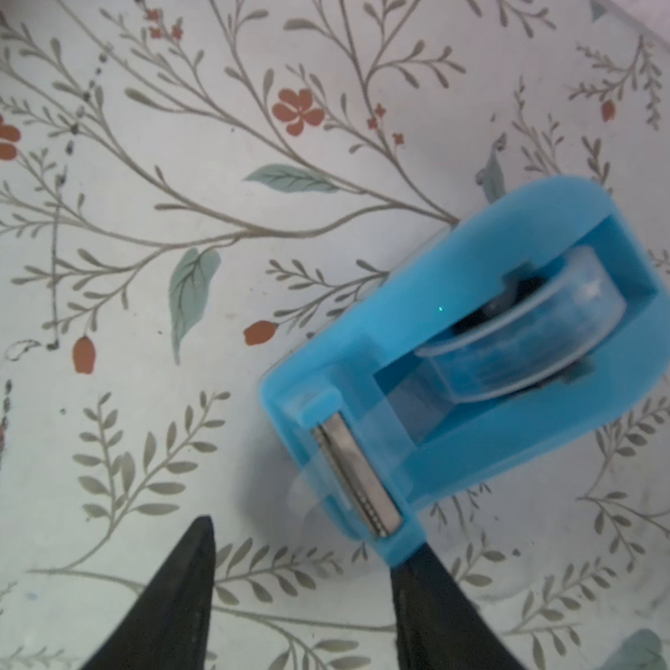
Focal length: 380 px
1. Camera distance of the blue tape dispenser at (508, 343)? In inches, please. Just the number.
3.0
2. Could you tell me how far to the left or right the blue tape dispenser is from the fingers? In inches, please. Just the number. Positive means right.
+1.6
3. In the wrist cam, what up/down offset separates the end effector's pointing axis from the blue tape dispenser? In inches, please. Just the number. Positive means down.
-2.0
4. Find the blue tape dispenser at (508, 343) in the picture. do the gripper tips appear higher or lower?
lower
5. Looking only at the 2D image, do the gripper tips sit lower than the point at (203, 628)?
no
